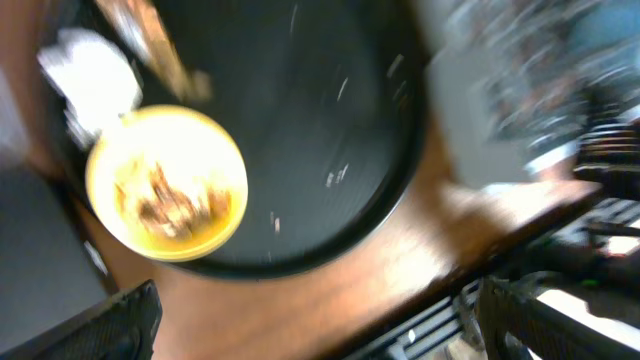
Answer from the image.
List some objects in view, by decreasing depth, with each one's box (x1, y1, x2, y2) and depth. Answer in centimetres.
1. black round tray: [51, 0, 425, 278]; 34.9 cm
2. yellow bowl: [85, 106, 248, 261]; 29.2 cm
3. white crumpled tissue: [38, 28, 142, 148]; 27.1 cm

